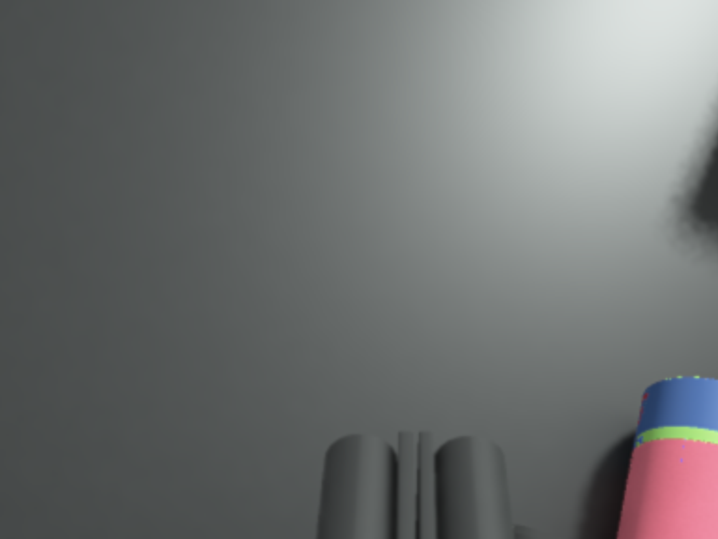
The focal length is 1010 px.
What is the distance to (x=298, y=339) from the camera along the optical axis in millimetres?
252

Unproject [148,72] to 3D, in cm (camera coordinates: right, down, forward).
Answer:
(-5.7, -5.4, 27.8)

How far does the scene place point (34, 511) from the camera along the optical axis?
22.4 cm

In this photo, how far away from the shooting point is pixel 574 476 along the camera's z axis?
0.821 ft

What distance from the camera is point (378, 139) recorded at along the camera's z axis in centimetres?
28.2

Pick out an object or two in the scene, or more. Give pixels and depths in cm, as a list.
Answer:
- battery [694,532]: 21.6 cm

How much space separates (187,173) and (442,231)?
0.227 ft

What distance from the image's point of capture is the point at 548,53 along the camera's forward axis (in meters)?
0.308

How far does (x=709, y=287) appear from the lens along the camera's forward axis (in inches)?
11.09

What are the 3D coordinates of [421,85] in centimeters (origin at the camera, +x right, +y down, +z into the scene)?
(1.8, -5.4, 29.3)

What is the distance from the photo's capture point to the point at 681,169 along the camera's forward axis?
0.978ft

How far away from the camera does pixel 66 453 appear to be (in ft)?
0.757
